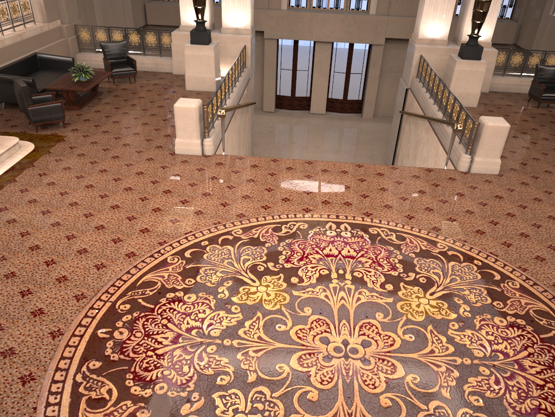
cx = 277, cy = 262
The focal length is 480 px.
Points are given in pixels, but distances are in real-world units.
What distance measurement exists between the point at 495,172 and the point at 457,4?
42.3 feet

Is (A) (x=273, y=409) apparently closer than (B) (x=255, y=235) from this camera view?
Yes

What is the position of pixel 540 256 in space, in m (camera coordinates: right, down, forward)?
(3.21, -0.09, 5.83)

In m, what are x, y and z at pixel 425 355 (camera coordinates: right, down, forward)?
(1.36, 0.84, 4.39)

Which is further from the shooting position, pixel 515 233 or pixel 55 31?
pixel 55 31

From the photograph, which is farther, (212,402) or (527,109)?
(527,109)

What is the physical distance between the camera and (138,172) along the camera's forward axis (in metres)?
7.31

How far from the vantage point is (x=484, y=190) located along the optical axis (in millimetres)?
7274

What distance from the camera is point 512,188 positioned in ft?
24.2

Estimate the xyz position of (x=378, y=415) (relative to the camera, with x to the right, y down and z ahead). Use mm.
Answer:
(810, 1217, 3824)

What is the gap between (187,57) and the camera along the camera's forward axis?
418 inches

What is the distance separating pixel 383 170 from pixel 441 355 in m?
4.09

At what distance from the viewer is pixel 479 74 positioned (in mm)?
10384

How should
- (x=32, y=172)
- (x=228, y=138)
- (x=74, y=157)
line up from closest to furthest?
(x=32, y=172)
(x=74, y=157)
(x=228, y=138)

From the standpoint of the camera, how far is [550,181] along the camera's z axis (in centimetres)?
762

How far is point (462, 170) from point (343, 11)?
41.0ft

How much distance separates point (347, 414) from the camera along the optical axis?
3822mm

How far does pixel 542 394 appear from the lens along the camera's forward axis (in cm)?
406

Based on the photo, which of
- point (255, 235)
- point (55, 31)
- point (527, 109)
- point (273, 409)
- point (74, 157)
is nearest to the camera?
point (273, 409)

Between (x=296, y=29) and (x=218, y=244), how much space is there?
47.0 ft

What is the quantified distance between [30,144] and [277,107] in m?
13.1

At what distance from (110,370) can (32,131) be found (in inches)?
246

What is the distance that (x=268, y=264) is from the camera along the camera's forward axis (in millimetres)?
5472
